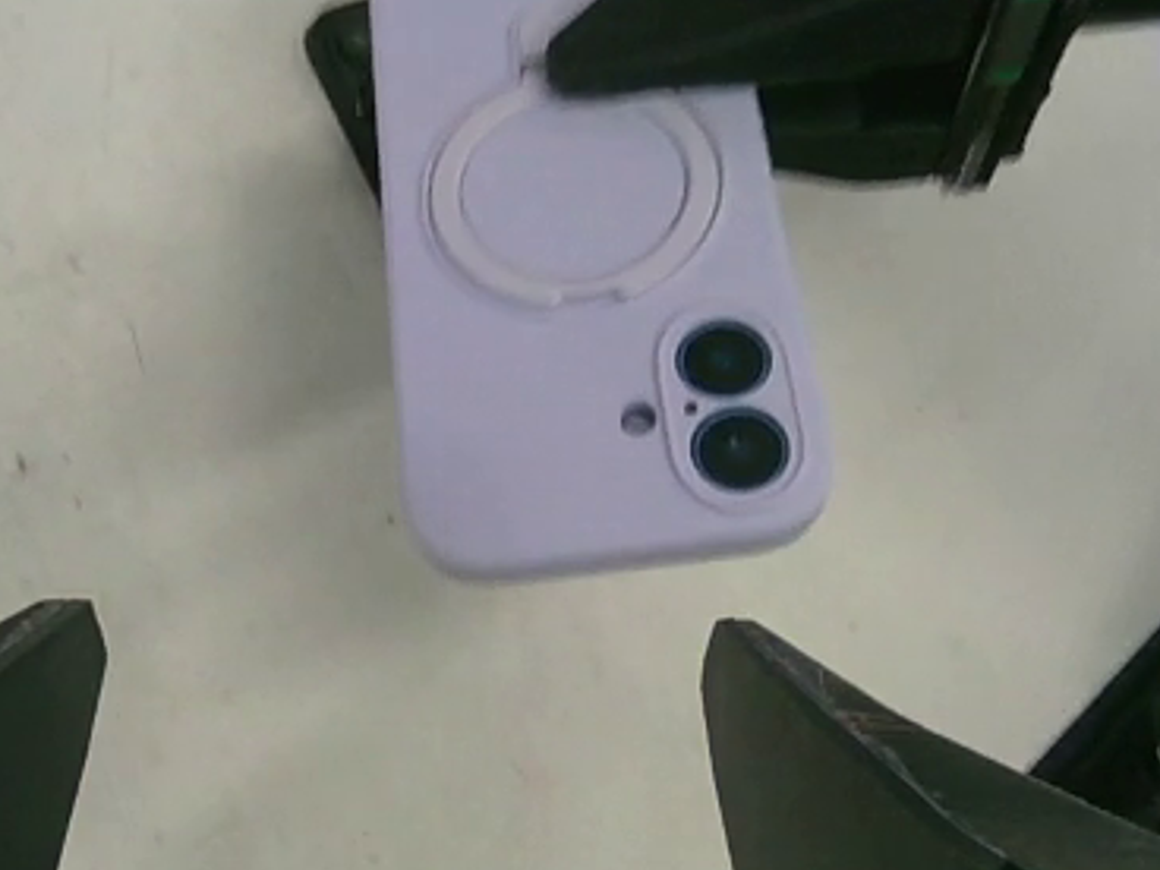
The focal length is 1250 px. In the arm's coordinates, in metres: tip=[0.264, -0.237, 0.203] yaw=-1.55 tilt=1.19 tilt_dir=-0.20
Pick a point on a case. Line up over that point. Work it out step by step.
Case: pixel (587, 263)
Spot straight below the gripper: (64, 719)
Error right in the picture ≈ 0.058 m
Error up in the picture ≈ 0.078 m
Picture right, in the arm's axes = (cos(yaw), sin(yaw)) = (cos(-1.55), sin(-1.55)) = (0.021, -1.000)
Picture up, in the arm's axes = (-sin(yaw), cos(yaw)) = (1.000, 0.021)
Move = error right × picture right + error up × picture up = 0.058 × (0.021, -1.000) + 0.078 × (1.000, 0.021) = (0.079, -0.056) m
Target = tip + move = (0.264, -0.237) + (0.079, -0.056) = (0.343, -0.293) m
Length of the move = √(0.079² + (-0.056)²) = 0.097 m
Lined up already (within 0.02 m)? 0.097 ≥ 0.02, so no
